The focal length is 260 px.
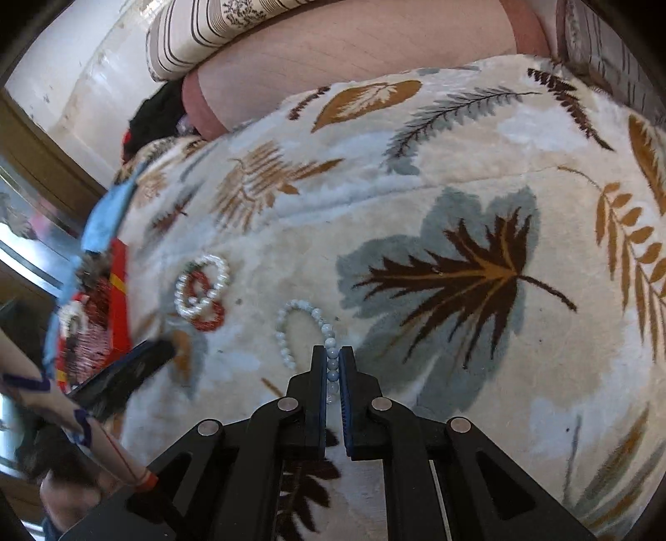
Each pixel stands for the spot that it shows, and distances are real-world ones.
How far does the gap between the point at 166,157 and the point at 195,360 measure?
556 millimetres

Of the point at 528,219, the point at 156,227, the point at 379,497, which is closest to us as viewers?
the point at 379,497

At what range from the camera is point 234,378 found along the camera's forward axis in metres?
0.161

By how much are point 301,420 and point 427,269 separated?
0.362 ft

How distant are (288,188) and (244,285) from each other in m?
0.098

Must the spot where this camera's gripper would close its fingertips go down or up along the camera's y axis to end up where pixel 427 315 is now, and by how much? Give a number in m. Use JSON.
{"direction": "up", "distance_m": 0.021}

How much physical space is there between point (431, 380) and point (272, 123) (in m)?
0.396

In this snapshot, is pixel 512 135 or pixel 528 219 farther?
pixel 512 135

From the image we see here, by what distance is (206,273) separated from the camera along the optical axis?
0.220 metres

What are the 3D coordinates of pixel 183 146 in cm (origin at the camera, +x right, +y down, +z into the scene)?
(-34.7, -33.6, 47.2)

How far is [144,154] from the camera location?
1.616ft

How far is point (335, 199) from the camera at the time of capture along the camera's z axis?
0.637 feet

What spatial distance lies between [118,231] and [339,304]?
0.581 meters

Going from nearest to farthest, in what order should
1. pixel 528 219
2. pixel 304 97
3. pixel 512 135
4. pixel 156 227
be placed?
1. pixel 528 219
2. pixel 512 135
3. pixel 156 227
4. pixel 304 97

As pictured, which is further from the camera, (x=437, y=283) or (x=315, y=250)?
(x=315, y=250)

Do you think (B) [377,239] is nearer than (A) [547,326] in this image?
No

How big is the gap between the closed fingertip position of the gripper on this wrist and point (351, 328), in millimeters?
23

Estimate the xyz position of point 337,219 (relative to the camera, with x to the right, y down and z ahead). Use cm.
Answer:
(0.7, -5.0, 18.5)

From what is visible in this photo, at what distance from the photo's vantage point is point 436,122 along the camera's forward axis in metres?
0.195

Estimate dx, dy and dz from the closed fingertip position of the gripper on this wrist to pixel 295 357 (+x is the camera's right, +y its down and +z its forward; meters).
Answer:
(-0.021, 0.006, 0.022)

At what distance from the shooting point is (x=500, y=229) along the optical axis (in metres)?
0.133

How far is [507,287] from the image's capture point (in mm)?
118

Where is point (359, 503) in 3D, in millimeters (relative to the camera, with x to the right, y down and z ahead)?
(16, 111, 95)

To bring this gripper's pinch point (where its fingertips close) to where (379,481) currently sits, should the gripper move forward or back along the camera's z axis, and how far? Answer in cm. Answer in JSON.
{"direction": "back", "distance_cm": 3.0}

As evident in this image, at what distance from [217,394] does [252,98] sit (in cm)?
51.3

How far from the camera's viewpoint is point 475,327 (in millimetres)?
118

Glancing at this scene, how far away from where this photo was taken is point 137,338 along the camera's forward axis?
227 millimetres
